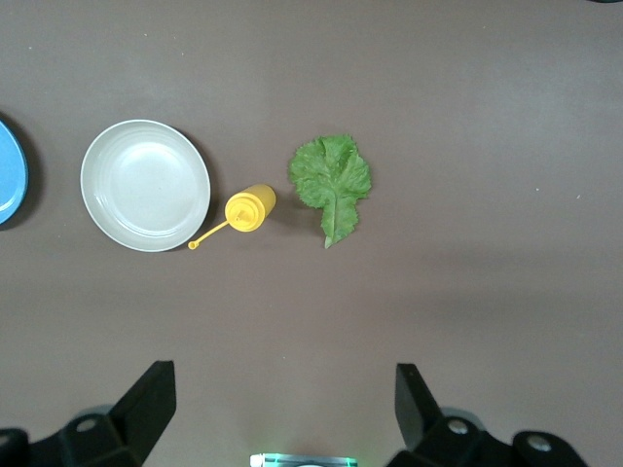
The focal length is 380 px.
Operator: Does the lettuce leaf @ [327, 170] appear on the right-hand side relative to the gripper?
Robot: yep
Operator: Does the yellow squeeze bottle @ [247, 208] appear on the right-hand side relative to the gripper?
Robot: nope
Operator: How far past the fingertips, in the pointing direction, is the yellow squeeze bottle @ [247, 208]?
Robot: 27.9 cm
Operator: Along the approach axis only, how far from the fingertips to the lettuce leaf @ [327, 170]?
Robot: 41.0 cm
